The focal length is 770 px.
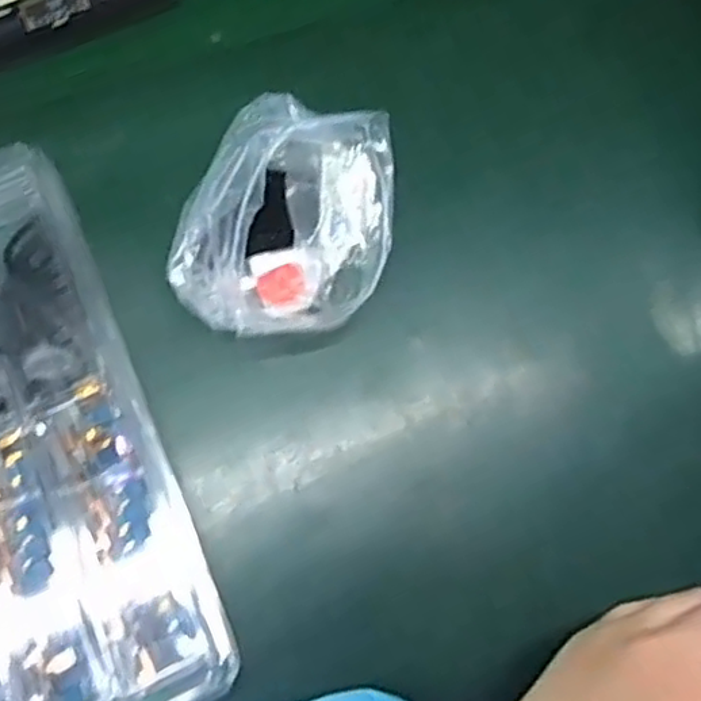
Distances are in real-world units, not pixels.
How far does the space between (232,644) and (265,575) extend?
1.26 inches

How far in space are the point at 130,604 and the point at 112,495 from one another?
46 mm

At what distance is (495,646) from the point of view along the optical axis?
362 mm

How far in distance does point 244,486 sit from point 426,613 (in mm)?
99

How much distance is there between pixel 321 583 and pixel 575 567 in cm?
11.4

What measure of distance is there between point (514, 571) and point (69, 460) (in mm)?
207

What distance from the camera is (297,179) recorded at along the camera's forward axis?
381 mm

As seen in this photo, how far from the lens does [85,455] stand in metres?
0.353

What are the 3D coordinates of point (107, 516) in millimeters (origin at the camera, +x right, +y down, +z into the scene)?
(-113, 72, 350)

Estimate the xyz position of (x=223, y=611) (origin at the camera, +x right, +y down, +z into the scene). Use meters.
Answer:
(-0.060, 0.112, 0.358)

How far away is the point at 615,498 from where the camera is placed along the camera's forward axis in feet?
1.264

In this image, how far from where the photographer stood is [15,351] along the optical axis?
14.25 inches

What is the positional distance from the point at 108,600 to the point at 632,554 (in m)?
0.232

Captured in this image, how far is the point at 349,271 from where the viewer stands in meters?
0.368

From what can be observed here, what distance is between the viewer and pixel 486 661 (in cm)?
35.9

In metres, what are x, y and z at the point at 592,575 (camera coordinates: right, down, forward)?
(0.103, 0.095, 0.373)

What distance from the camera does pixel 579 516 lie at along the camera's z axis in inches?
15.12

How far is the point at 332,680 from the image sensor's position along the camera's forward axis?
1.168 feet
